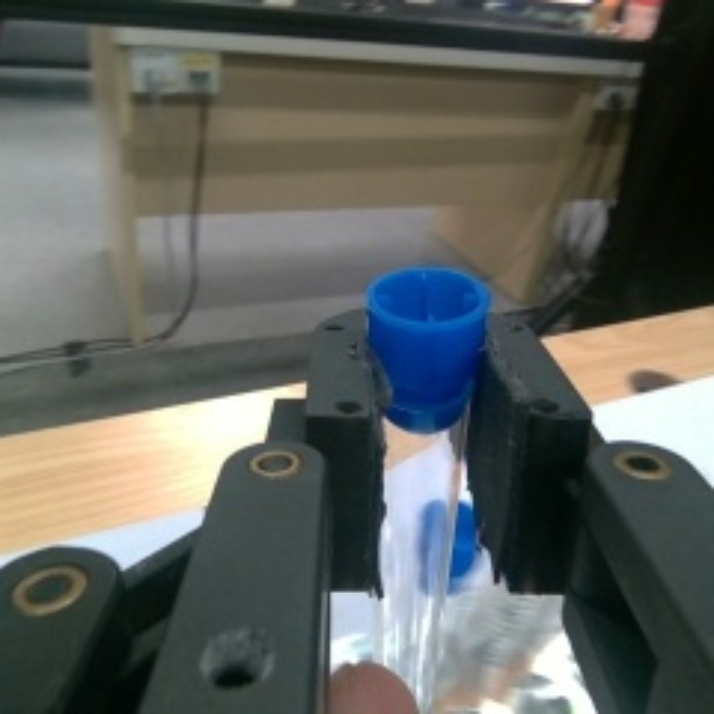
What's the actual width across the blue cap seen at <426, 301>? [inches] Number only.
0.6
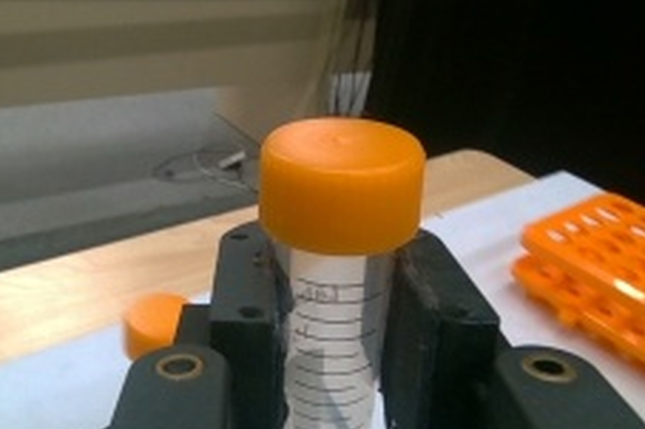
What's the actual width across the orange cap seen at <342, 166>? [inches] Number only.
0.9
